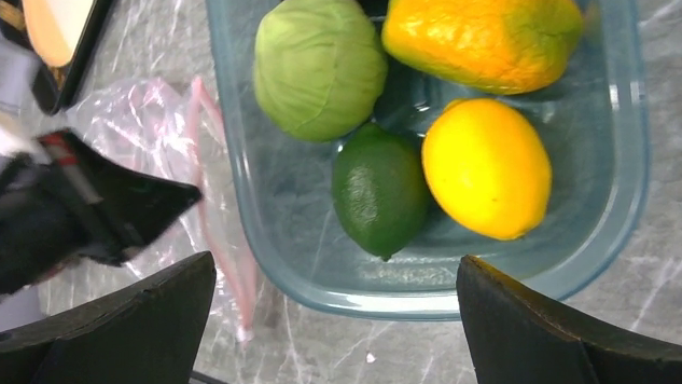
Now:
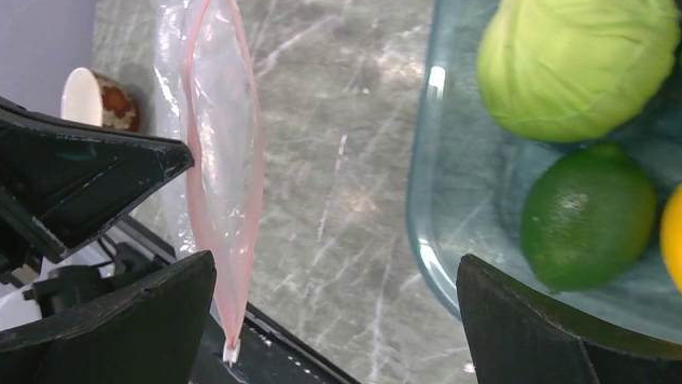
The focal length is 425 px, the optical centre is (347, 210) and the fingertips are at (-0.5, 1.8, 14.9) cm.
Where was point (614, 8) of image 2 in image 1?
[309, 27]
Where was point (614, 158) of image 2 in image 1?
[370, 132]
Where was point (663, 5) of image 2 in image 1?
[344, 15]
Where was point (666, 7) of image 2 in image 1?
[348, 15]
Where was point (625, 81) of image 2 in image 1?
[338, 74]
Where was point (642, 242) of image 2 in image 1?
[417, 193]
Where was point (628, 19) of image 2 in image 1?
[320, 32]
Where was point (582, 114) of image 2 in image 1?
[325, 108]
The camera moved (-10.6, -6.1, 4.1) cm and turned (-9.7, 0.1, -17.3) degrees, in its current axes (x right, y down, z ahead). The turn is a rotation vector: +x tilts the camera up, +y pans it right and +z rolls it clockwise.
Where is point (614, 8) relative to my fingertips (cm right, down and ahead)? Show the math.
Match in image 1: (309, 27)
Lens distortion: small
Without the rotation = (309, 27) rotated by (9.7, -0.1, 17.3) degrees = (378, -69)
Shift in x = 378 - 614 = -236 px
Pixels from centre = 378 - 347 = 31 px
Depth = (focal length × move right - pixels from centre × move ahead) / shift = (425 × (-10.6) - 31 × 4.1) / (-236) = (-4505 - 127.1) / (-236) = -4632.1 / (-236) = 19.6 cm
Right of the camera ≈ 12.5 cm
Down from the camera ≈ -9.5 cm
From the fingertips = (right, down, depth) - fingertips = (12.5, -9.5, 19.6) - (-0.5, 1.8, 14.9) = (13.0, -11.3, 4.7) cm
Between the fingers? no
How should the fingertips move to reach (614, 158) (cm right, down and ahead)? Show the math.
Match in image 1: (370, 132)
Lens distortion: small
Without the rotation = (370, 132) rotated by (9.7, -0.1, 17.3) degrees = (405, 67)
Shift in x = 405 - 614 = -209 px
Pixels from centre = 405 - 347 = 58 px
Depth = (focal length × move right - pixels from centre × move ahead) / shift = (425 × (-10.6) - 58 × 4.1) / (-209) = (-4505 - 237.8) / (-209) = -4742.8 / (-209) = 22.7 cm
Right of the camera ≈ 14.5 cm
Down from the camera ≈ -2.8 cm
From the fingertips = (right, down, depth) - fingertips = (14.5, -2.8, 22.7) - (-0.5, 1.8, 14.9) = (15.0, -4.6, 7.8) cm
Between the fingers? no
